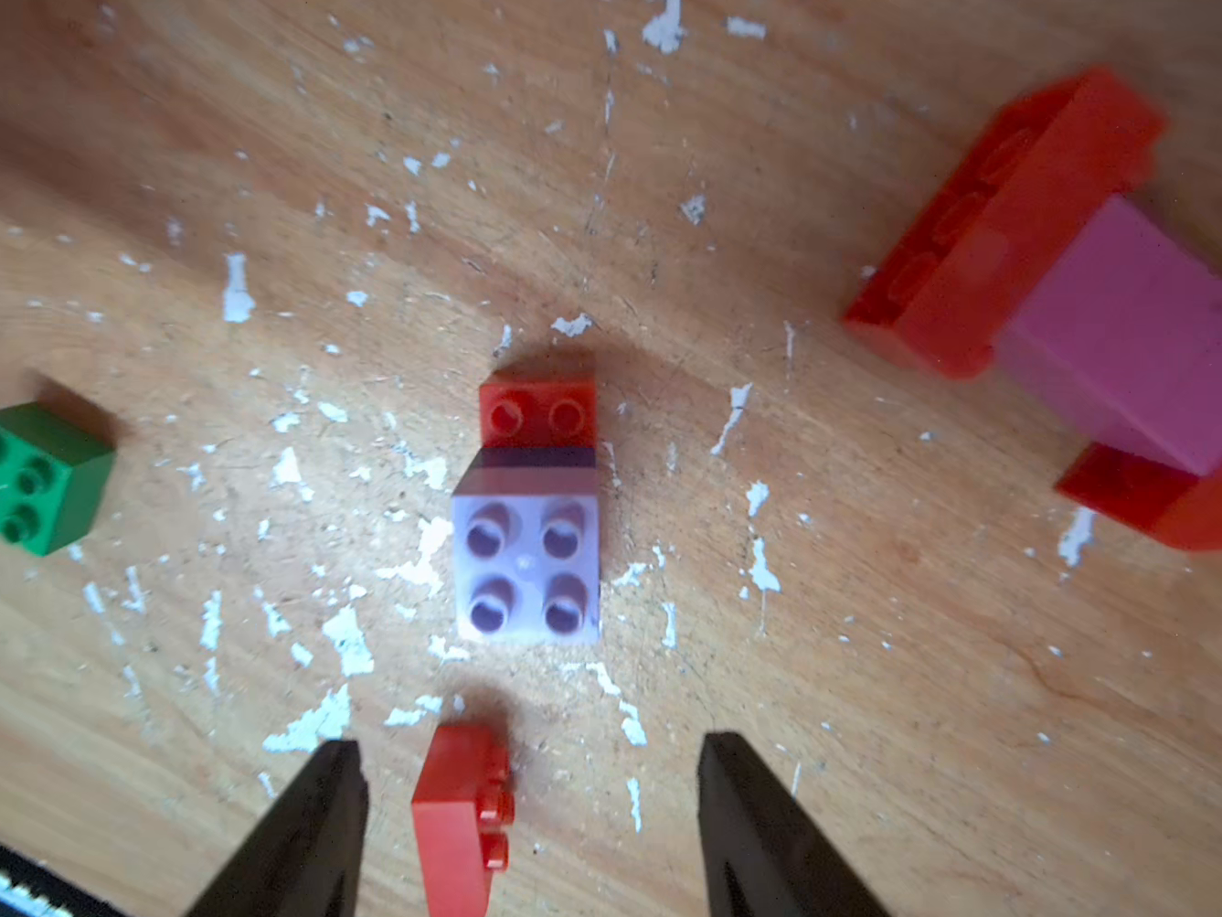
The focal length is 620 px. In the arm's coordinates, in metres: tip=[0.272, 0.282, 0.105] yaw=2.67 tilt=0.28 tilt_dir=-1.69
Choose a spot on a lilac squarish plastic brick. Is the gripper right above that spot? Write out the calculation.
Lilac squarish plastic brick: at (1137, 344)
Going straight down, the gripper lands at: (552, 637)
Offset right in the image ≈ 0.127 m
Offset up in the image ≈ 0.058 m
Image right, in the arm's axes = (cos(yaw), sin(yaw)) = (cos(2.67), sin(2.67)) = (-0.891, 0.454)
Image up, in the arm's axes = (-sin(yaw), cos(yaw)) = (-0.454, -0.891)
Move = offset right · image right + offset up · image up = 0.127 · (-0.891, 0.454) + 0.058 · (-0.454, -0.891) = (-0.139, 0.006) m
Target = tip + move = (0.272, 0.282) + (-0.139, 0.006) = (0.133, 0.288) m
Length of the move = √((-0.139)² + 0.006²) = 0.139 m
Lined up (within 0.02 m)? 0.139 ≥ 0.02, so no
